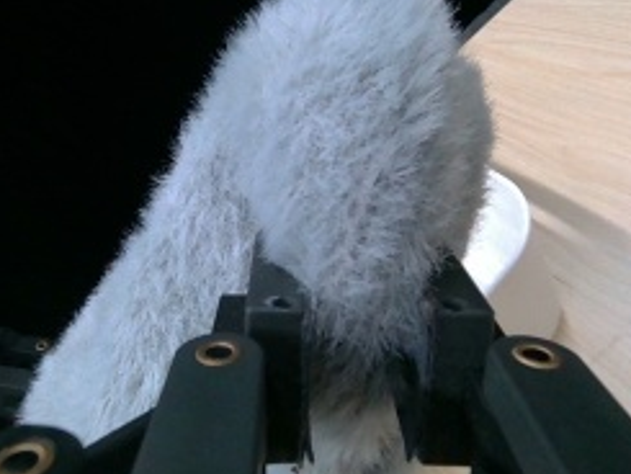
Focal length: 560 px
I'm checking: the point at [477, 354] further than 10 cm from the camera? nope
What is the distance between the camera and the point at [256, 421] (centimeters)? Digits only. 5.7
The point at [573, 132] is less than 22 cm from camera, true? nope
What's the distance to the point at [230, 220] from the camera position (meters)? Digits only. 0.099
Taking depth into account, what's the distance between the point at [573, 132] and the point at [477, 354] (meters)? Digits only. 0.356
